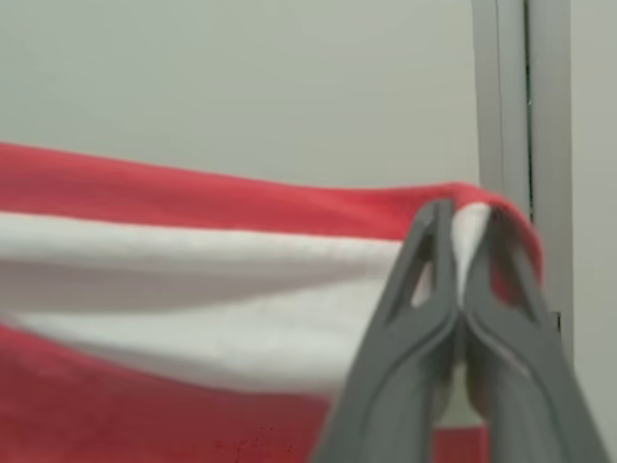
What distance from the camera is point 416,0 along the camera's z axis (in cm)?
47.9

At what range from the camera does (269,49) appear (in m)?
0.540

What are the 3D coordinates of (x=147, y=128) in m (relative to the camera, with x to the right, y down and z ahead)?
(-0.134, -0.090, 0.608)

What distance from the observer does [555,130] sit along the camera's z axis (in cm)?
46.3

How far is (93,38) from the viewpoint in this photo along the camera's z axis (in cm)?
60.7

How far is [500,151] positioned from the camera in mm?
487

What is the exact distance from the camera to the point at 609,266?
0.476 meters

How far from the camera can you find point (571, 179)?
1.545 feet

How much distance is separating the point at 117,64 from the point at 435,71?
27.6 cm

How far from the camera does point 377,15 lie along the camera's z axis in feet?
1.624

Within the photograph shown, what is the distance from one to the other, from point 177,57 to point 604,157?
353 millimetres

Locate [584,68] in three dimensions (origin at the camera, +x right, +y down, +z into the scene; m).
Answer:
(0.195, -0.118, 0.445)

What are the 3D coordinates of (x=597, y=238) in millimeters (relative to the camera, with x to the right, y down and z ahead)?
(215, 6, 476)

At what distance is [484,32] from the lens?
18.30 inches
